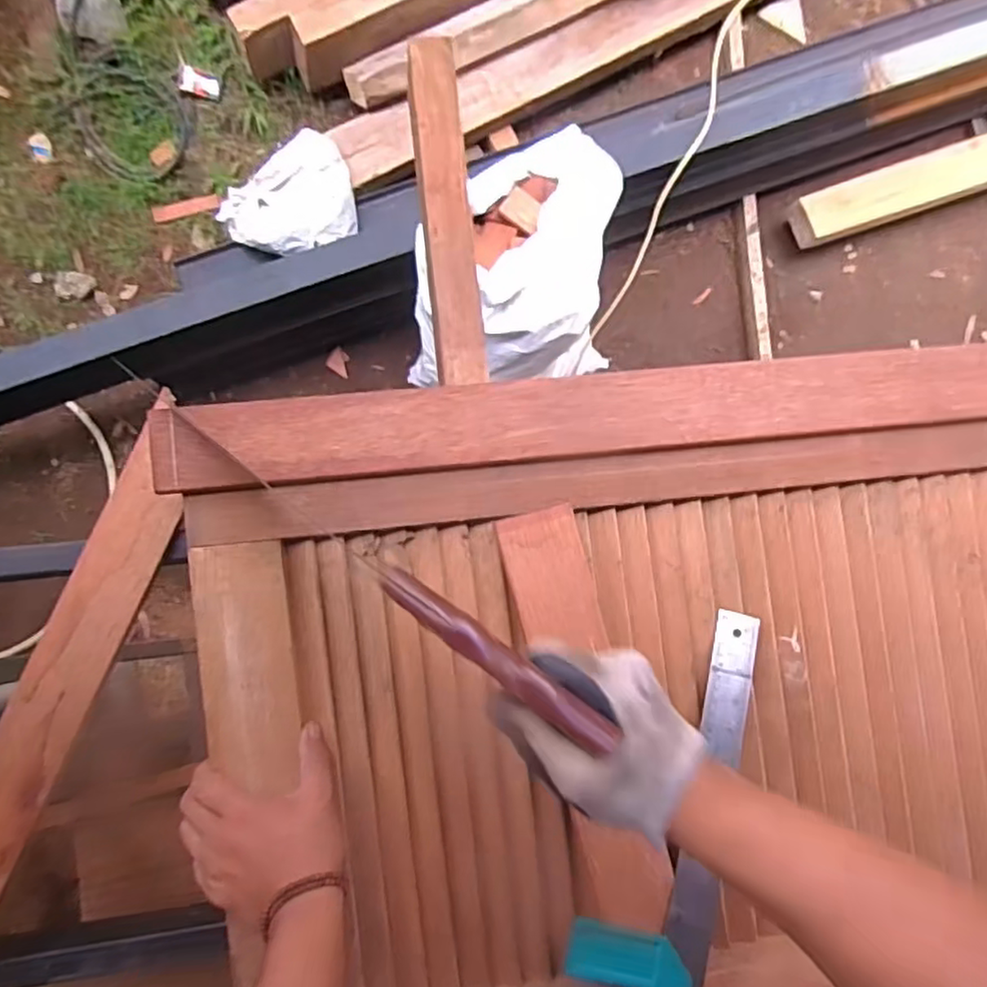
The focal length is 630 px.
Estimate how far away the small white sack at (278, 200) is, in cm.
155.2
